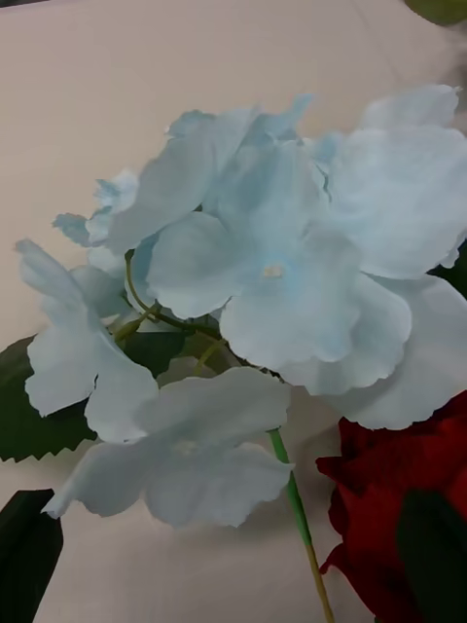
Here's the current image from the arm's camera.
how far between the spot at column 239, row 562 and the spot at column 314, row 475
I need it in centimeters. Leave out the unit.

4.7

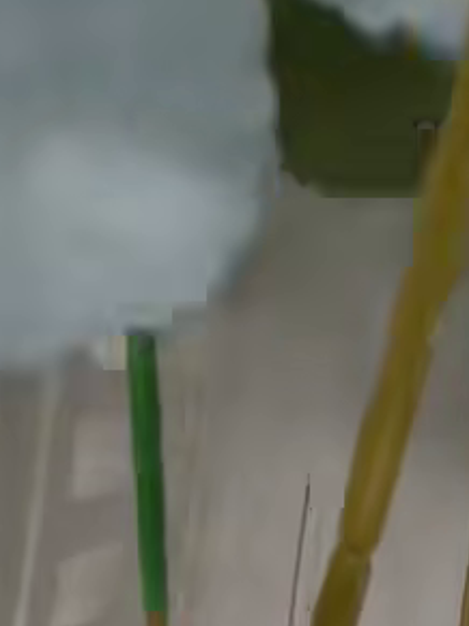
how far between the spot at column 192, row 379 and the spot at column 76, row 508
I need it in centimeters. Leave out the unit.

6.8

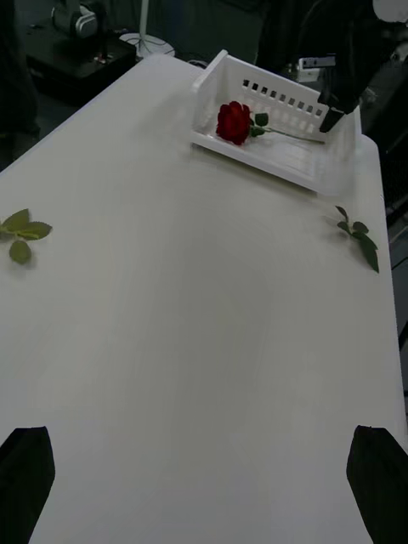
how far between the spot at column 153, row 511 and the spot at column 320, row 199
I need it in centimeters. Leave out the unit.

65.1

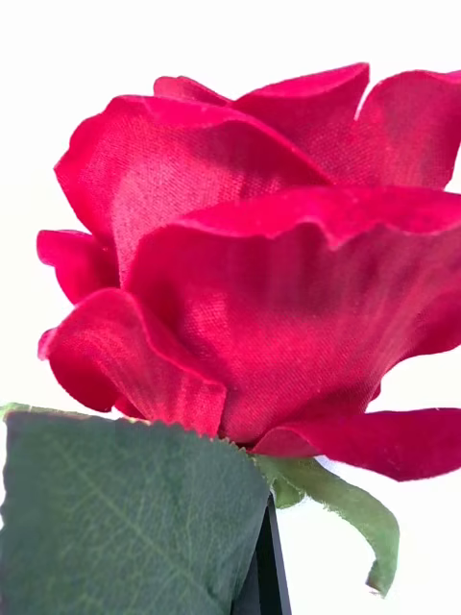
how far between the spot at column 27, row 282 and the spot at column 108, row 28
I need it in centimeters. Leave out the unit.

9.6

